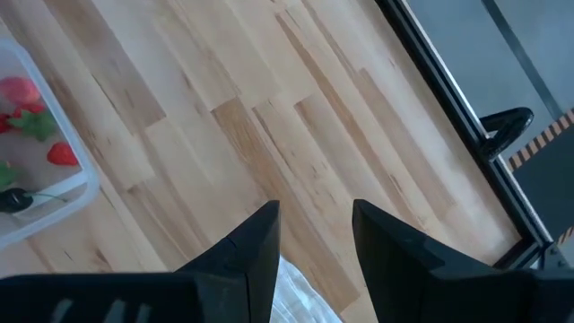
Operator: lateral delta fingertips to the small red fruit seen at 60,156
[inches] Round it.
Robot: Left by 10 in
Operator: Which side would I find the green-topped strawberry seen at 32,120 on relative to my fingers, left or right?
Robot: Left
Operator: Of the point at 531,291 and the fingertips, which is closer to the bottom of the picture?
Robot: The point at 531,291
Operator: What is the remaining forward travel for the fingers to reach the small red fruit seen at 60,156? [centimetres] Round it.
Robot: 18 cm
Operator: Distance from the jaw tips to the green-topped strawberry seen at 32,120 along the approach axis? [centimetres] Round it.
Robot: 18 cm
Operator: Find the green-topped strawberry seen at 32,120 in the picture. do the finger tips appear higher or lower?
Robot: Lower
